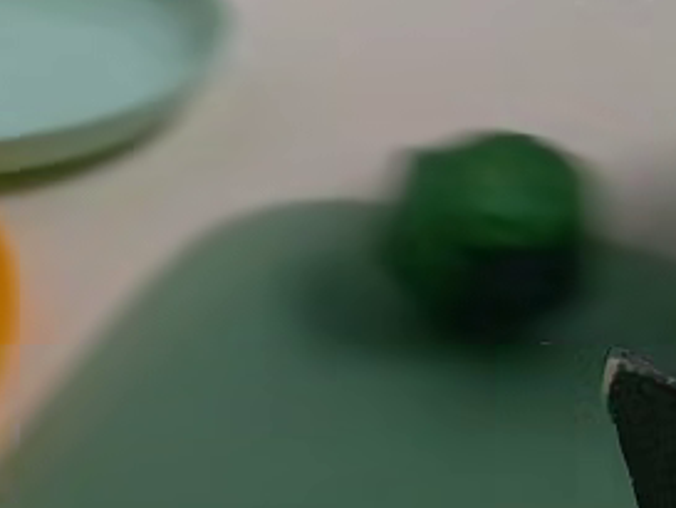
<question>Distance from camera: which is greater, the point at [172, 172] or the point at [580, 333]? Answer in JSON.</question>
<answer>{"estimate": "point at [172, 172]"}</answer>
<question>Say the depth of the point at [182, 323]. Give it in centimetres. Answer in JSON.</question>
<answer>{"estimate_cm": 28}</answer>
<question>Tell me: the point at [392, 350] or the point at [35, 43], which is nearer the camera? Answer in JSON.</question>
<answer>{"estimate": "point at [392, 350]"}</answer>
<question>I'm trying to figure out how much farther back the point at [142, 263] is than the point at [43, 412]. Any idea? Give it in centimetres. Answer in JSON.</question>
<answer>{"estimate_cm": 6}</answer>
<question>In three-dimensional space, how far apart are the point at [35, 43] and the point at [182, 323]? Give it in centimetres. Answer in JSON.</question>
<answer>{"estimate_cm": 21}</answer>
